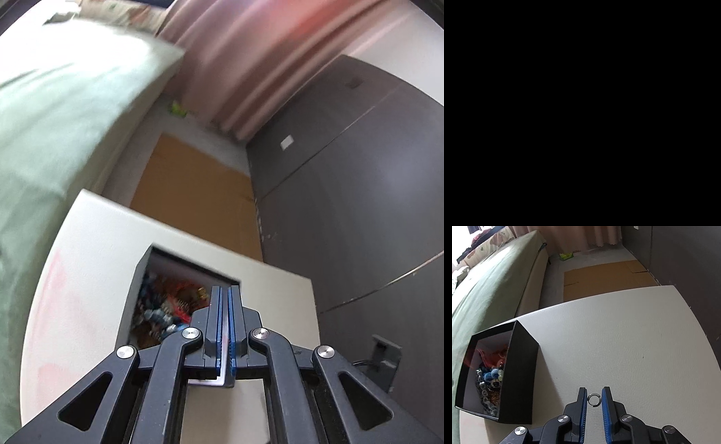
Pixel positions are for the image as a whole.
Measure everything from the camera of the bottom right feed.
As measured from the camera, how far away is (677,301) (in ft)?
0.605

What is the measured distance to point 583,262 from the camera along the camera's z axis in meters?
1.225

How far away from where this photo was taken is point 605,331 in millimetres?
183

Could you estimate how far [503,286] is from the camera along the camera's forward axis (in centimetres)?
48.2

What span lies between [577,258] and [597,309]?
1349 mm

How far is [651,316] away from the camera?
17.9 cm

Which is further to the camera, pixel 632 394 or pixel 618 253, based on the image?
pixel 618 253

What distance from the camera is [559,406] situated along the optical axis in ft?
0.465

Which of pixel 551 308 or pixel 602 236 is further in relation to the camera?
pixel 602 236

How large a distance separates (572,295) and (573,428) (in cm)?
96.4

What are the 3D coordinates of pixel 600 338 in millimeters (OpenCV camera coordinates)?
(18, 4, 180)

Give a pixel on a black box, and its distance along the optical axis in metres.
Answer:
(518,372), 0.146 metres

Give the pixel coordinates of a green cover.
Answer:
[476,295]

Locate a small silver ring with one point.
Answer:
[594,400]

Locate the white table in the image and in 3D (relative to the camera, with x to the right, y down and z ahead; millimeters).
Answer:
(636,341), at (61, 6, 165)

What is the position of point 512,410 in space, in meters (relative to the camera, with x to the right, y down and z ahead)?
(-0.082, 0.078, 0.121)

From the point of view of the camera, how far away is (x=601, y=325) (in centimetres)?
19.0

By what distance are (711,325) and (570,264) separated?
4.103 ft

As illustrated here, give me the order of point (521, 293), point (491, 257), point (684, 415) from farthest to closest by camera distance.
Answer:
point (491, 257) → point (521, 293) → point (684, 415)

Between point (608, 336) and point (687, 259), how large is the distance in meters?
0.647

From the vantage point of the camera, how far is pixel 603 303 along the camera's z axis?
0.697ft
